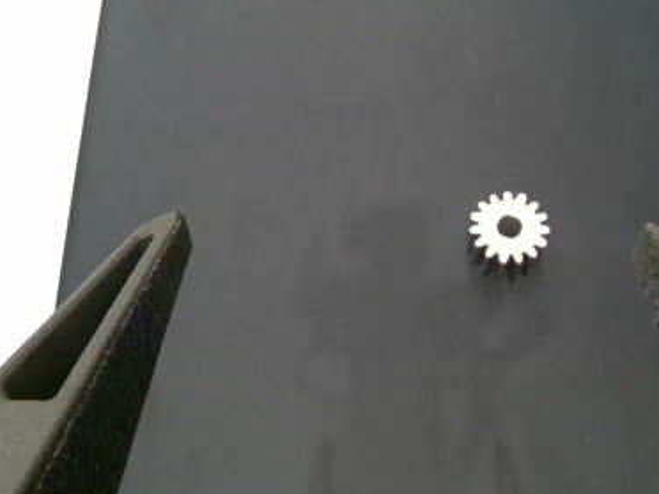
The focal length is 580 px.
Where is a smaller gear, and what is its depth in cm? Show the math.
Pixel: (509, 222)
Endpoints: (472, 227), (548, 227)
Size in the image = 548 - 472 = 76 px
Actual size ≈ 4.9 cm
Distance from the camera = focal length * actual size / size in the image = 580 * 4.9 / 76 = 37.4 cm
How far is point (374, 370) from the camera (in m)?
0.375
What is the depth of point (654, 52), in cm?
45.1
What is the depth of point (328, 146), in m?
0.442
